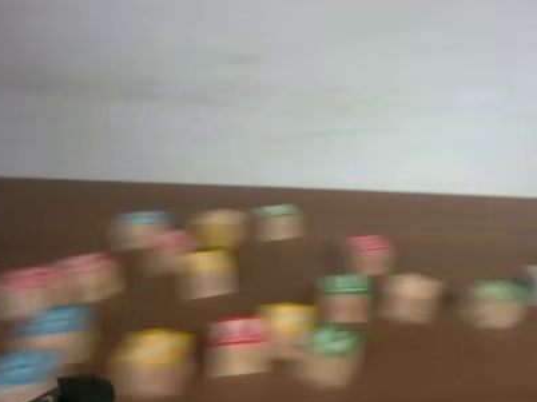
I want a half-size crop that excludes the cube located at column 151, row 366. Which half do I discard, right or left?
Left

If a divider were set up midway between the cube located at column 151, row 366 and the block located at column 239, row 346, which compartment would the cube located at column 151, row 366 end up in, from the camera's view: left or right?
Left

